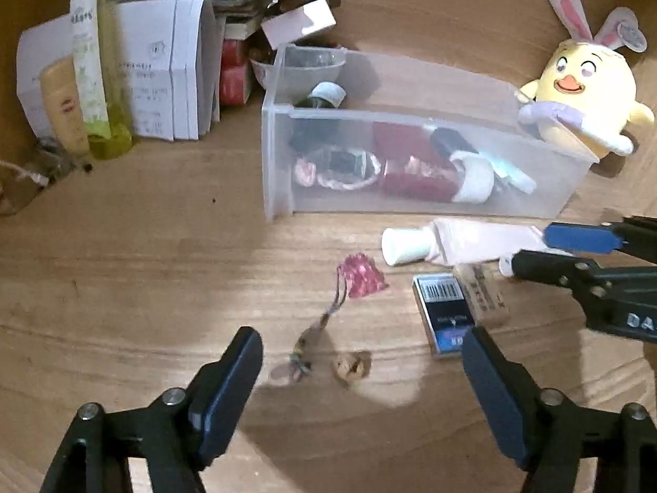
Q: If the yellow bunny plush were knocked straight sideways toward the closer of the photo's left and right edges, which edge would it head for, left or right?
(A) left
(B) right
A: B
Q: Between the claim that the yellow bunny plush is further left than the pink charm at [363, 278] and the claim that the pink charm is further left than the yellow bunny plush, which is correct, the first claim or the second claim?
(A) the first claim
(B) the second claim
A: B
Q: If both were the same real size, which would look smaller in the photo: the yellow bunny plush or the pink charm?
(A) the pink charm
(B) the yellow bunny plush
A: B
